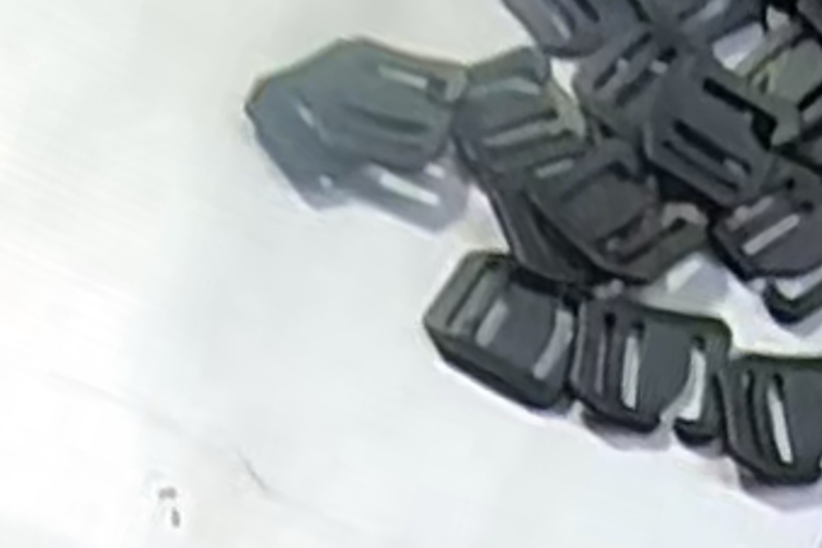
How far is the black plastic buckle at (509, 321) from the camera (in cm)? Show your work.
Edge pixels: (424, 312), (571, 399)
True span ≈ 3.7 cm
Span in pixels = sqrt((571 - 424)^2 + (399 - 312)^2) = 171 px
Focal length ≈ 1610 px
Distance = focal length * true span / span in pixels = 1610 * 3.7 / 171 = 34.8 cm
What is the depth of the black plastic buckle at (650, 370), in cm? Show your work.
Edge pixels: (573, 355), (720, 385)
True span ≈ 3.2 cm
Span in pixels = sqrt((720 - 573)^2 + (385 - 355)^2) = 150 px
Distance = focal length * true span / span in pixels = 1610 * 3.2 / 150 = 34.3 cm
